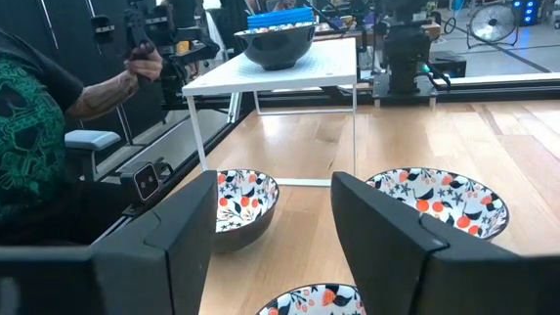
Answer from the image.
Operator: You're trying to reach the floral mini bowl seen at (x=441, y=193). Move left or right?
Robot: Right
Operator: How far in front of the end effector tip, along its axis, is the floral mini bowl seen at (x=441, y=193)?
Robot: About 193 mm
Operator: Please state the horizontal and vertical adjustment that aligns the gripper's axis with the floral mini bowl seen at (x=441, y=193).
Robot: Right: 194 mm and down: 113 mm
